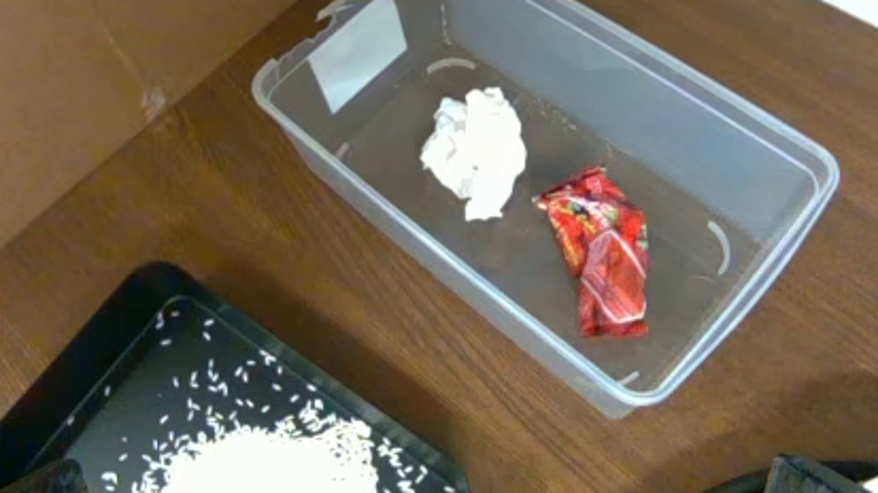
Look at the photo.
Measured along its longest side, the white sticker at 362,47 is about 78 mm.
